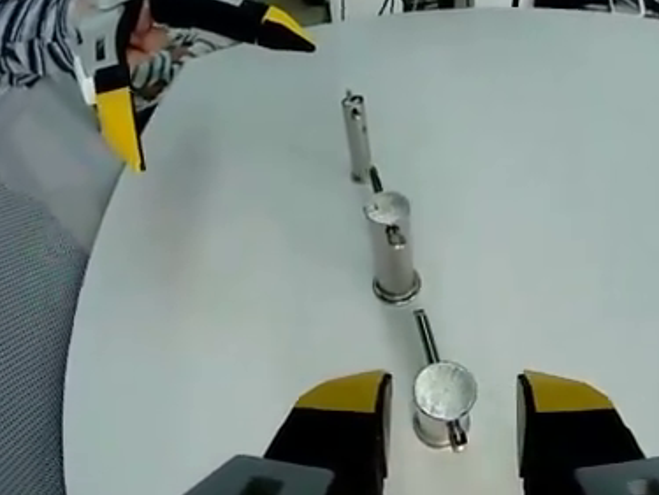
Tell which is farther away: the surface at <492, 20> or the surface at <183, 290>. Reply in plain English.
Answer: As for the surface at <492, 20> and the surface at <183, 290>, the farther away is the surface at <492, 20>.
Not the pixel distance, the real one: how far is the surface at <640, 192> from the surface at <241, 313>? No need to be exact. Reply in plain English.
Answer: The surface at <640, 192> and the surface at <241, 313> are 288 mm apart.
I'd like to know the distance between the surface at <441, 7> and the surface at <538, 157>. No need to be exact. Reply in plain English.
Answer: Between the surface at <441, 7> and the surface at <538, 157>, the distance is 645 mm.
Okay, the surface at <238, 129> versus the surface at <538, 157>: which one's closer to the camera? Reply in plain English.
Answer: Of the surface at <238, 129> and the surface at <538, 157>, the camera is closer to the surface at <538, 157>.
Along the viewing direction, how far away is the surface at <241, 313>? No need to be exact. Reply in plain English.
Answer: The surface at <241, 313> has a depth from the camera of 215 mm.
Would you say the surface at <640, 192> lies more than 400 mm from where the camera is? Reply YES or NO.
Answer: NO
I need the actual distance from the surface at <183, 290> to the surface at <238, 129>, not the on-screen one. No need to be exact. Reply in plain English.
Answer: distance from the surface at <183, 290> to the surface at <238, 129> is roughly 175 mm
